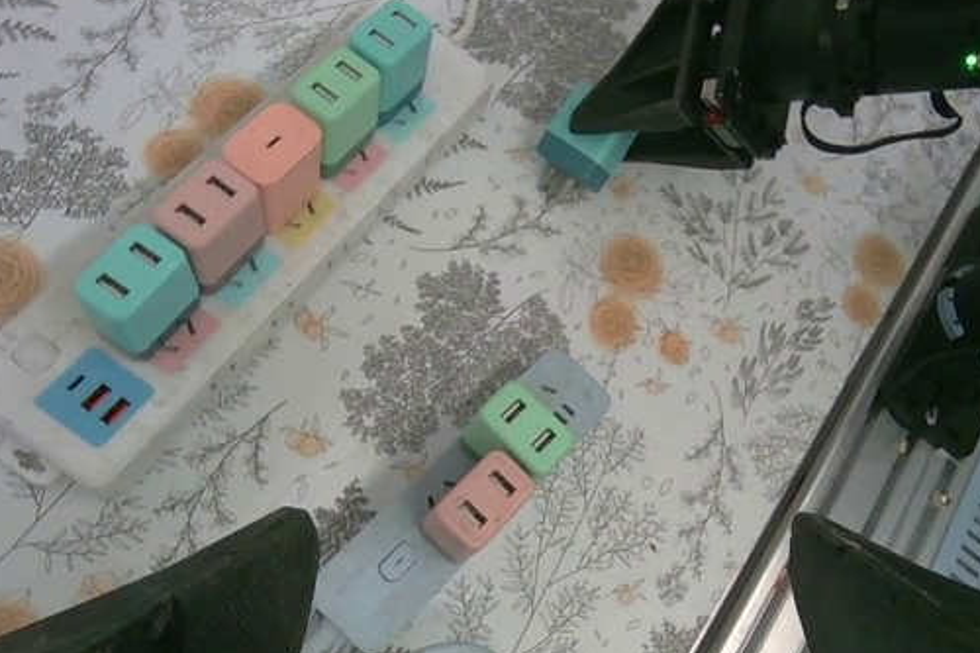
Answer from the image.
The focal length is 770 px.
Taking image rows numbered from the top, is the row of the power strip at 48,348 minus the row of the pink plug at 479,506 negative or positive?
negative
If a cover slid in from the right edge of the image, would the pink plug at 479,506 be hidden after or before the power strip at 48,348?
before
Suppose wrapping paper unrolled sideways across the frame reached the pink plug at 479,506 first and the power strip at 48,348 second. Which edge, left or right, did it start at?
right
